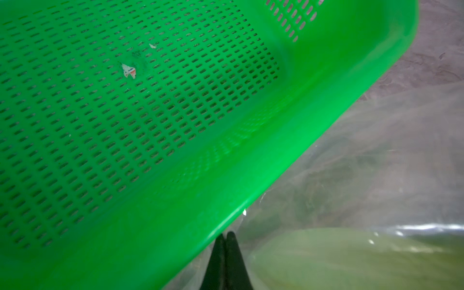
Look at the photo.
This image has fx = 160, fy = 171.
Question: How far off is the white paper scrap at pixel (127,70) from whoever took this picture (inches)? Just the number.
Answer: 5.9

